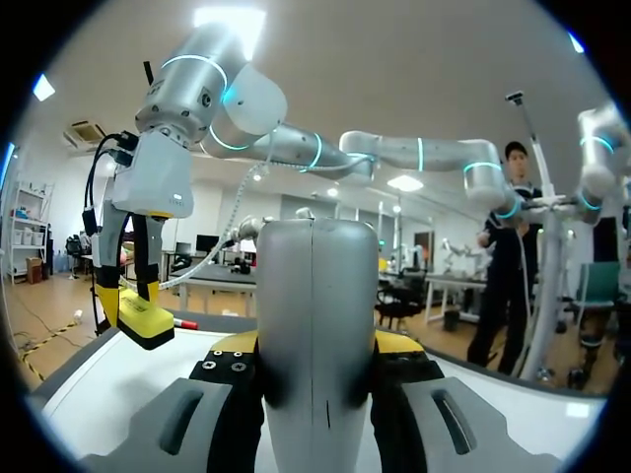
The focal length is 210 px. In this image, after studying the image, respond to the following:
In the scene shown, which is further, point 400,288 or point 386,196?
point 386,196

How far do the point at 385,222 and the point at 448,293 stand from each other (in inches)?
94.37

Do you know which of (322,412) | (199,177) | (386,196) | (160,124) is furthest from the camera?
(386,196)

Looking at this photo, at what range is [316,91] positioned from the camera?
1817 millimetres

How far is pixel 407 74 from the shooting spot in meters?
1.383

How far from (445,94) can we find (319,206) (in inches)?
148.95

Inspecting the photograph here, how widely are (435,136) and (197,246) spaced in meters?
4.694

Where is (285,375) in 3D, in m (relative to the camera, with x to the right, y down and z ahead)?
(-0.014, 0.052, 0.070)

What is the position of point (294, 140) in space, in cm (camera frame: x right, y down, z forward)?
(-5.4, -21.5, 39.5)

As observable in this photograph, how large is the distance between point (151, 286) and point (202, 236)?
435.7 centimetres

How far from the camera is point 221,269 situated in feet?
5.876

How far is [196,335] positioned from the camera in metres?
0.335

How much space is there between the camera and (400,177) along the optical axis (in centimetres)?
387.2

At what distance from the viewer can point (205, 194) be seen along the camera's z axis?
4.166 m

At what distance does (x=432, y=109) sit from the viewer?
1.802 meters

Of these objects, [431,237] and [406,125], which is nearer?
[406,125]

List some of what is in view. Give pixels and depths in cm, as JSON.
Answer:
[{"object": "probe", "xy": [316, 326], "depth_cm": 7.0}]

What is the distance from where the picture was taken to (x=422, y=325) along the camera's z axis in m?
2.793
